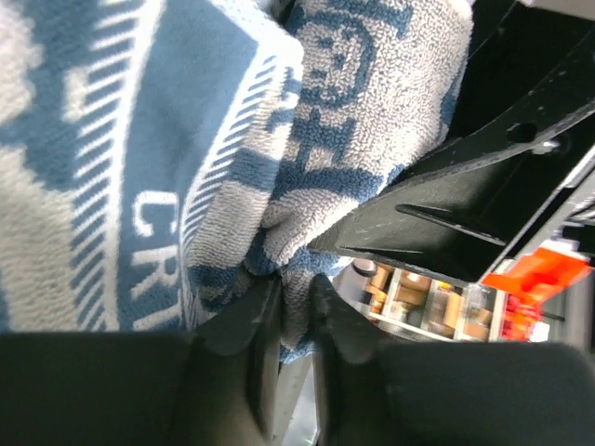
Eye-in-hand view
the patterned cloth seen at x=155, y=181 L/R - left
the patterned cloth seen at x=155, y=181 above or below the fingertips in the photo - above
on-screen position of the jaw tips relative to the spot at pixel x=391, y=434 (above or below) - above
